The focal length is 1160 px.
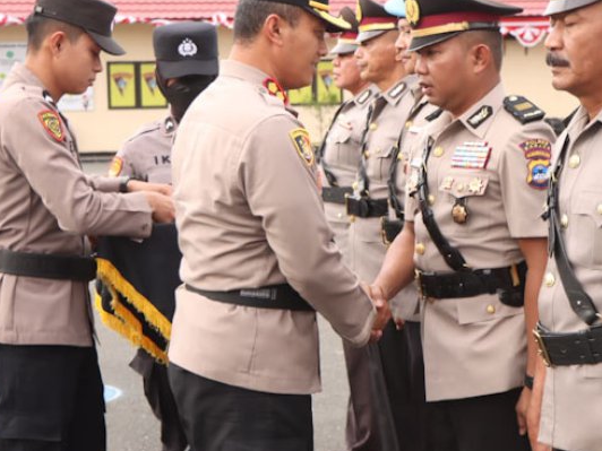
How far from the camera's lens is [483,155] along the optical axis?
367 centimetres

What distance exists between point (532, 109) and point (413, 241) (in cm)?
64

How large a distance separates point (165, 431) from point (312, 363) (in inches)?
59.4

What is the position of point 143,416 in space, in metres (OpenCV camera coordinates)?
(-0.90, 1.09, 6.67)

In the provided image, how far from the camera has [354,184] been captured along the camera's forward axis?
19.2 ft

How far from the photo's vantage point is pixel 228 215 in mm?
3298

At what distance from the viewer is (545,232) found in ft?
11.4

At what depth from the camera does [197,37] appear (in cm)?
454

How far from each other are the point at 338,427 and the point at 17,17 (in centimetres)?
2090

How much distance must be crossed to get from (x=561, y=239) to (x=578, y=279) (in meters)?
0.13

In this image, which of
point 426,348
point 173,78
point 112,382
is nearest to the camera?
point 426,348

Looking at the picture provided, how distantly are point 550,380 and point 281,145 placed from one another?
38.5 inches

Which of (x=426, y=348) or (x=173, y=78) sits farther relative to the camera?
(x=173, y=78)

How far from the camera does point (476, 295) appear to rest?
3713mm

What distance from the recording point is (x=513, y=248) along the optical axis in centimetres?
367

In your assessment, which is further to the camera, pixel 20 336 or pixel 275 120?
pixel 20 336

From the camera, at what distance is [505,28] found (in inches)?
970

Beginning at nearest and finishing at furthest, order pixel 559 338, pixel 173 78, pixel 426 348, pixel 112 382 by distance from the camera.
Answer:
1. pixel 559 338
2. pixel 426 348
3. pixel 173 78
4. pixel 112 382

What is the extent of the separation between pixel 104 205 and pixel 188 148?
0.74 metres

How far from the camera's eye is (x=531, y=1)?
2728 cm

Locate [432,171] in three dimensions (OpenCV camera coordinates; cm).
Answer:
(44, -18, 387)

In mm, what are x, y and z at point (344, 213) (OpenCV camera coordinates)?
(231, -66, 6157)

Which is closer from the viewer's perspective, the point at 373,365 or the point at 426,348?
the point at 426,348
